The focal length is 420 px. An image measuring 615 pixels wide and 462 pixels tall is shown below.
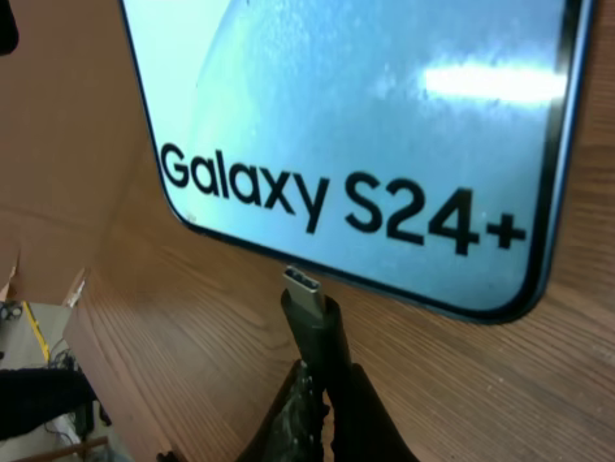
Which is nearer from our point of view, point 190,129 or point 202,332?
point 190,129

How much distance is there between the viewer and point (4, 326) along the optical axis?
11.177 ft

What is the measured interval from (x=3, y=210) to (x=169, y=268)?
0.29 meters

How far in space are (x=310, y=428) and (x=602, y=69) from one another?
0.38 m

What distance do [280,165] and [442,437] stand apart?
333 millimetres

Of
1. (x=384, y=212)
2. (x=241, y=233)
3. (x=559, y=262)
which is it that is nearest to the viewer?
(x=384, y=212)

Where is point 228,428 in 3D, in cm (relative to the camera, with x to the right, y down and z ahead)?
(-8.7, 22.1, 47.8)

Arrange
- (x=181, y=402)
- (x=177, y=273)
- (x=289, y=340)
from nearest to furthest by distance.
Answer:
(x=289, y=340) < (x=181, y=402) < (x=177, y=273)

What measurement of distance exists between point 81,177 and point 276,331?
484 mm

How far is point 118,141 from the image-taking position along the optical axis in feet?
2.49

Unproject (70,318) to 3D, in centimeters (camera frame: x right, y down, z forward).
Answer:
(-43.1, 15.9, 80.4)

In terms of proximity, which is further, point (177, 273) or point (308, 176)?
point (177, 273)

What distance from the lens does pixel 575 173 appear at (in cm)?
30.9

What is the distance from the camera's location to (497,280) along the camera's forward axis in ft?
0.16

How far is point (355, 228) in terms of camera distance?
6.0 centimetres

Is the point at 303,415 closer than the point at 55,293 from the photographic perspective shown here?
Yes

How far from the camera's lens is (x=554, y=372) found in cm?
28.7

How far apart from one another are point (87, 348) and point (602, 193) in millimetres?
766

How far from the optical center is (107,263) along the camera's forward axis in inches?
30.12

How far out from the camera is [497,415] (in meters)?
0.30

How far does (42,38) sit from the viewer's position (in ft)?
2.10

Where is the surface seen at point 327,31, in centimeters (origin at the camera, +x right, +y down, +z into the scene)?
(0.3, -2.5, 5.2)

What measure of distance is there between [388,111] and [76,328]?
863mm
